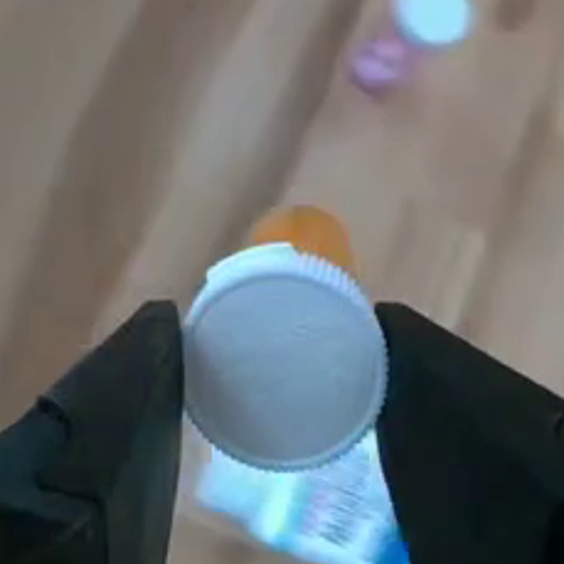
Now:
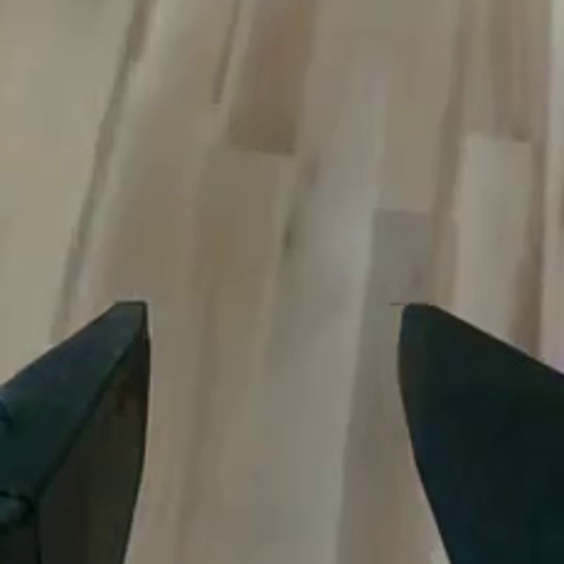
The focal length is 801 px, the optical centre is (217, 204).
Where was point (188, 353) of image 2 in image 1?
out of view
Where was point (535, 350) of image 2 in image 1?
[347, 30]
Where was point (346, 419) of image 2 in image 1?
[119, 31]
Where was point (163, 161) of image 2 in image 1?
out of view
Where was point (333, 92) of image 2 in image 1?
out of view
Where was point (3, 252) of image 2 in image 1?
out of view
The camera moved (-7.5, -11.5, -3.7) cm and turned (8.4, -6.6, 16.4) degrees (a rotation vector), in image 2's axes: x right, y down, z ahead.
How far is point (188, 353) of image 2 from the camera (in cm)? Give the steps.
In image 1: out of view, so can't triangulate
Estimated depth ~ 38.8 cm
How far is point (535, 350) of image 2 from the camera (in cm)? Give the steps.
In image 1: (347, 30)
Lens distortion: small
Without the rotation = (347, 30) rotated by (-8.4, 6.6, -16.4) degrees = (400, 104)
Disparity in y = 104 - 350 = -246 px
Pixels from centre = 104 - 204 = -100 px
Depth = (focal length * move down - pixels from centre * move ahead) / disparity = (801 * (-11.5) - (-100) * (-3.7)) / (-246) = (-9211.5 - 370) / (-246) = -9581.5 / (-246) = 38.9 cm
